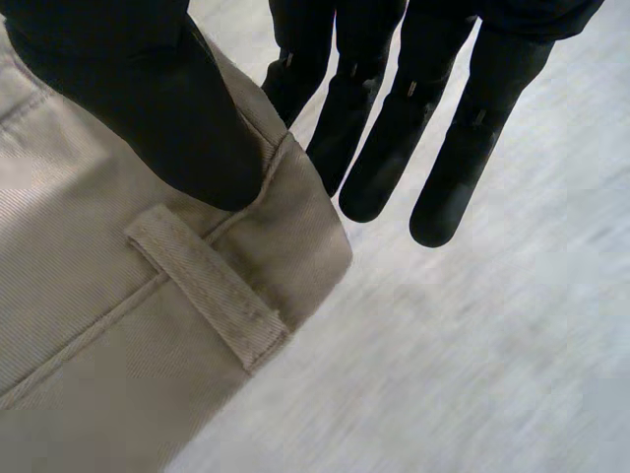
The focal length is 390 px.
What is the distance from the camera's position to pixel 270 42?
0.679 metres

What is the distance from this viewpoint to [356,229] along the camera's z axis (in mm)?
518
